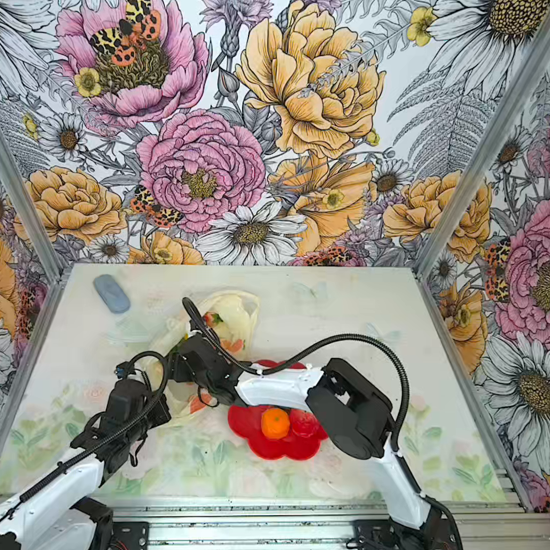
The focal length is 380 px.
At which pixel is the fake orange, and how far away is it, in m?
(275, 423), 0.866 m
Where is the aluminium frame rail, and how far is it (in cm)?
(203, 529), 79.0 cm
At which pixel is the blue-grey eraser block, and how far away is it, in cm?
(106, 286), 115.6 cm
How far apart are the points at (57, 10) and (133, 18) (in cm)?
14.7
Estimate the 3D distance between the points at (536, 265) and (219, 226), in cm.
77.6
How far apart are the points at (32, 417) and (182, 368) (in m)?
0.391
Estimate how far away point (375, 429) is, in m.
0.552
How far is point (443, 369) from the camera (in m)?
1.026
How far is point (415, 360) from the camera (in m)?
1.031
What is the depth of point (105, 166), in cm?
100.6
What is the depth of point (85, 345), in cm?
106.6
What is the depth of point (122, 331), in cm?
109.7
